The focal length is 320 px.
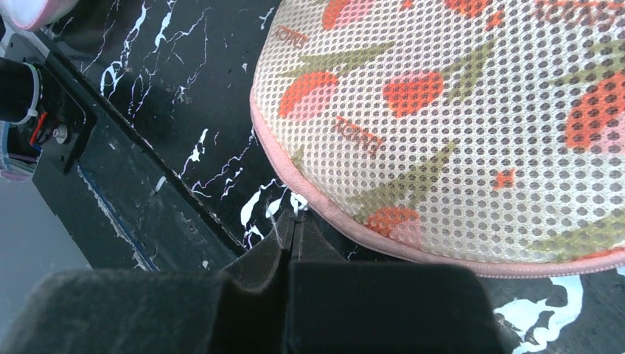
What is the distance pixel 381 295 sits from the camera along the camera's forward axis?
32 millimetres

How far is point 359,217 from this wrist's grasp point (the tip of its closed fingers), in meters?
0.034

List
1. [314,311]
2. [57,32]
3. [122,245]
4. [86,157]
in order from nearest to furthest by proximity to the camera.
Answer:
[314,311], [122,245], [86,157], [57,32]

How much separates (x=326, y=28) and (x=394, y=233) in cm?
9.7

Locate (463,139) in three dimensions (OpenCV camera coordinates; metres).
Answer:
(0.058, -0.015, 0.121)

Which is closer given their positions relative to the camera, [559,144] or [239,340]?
[239,340]

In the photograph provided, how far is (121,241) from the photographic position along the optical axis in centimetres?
26.9

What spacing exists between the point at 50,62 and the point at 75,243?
199 mm

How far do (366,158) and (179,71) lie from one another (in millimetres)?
190

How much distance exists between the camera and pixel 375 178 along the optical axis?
0.128m

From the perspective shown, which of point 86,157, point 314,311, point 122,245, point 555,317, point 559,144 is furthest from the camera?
point 86,157

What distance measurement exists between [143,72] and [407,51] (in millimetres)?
230

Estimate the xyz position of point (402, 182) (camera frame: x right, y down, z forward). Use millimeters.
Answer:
(35, 1, 126)

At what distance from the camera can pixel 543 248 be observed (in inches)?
4.08

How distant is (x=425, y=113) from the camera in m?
0.129

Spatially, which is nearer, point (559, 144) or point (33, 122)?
point (559, 144)

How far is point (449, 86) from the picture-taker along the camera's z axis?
0.418 feet

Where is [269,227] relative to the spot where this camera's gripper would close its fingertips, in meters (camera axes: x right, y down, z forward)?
(-0.020, 0.012, 0.054)

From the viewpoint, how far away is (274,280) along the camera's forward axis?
0.234 feet

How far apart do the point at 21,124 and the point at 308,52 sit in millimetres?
353

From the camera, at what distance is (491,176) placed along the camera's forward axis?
0.115 meters

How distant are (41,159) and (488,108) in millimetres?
417

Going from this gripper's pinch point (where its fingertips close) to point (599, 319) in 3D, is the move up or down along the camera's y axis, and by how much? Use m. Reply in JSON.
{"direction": "down", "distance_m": 0.039}

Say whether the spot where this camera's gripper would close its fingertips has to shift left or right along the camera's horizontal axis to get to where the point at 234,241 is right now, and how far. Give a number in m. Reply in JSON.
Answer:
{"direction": "left", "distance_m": 0.045}

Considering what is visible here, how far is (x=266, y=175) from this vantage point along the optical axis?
20.7 centimetres

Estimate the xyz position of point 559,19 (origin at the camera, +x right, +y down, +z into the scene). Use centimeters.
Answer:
(8.8, -5.7, 11.3)

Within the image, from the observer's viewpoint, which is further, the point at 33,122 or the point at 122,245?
the point at 33,122
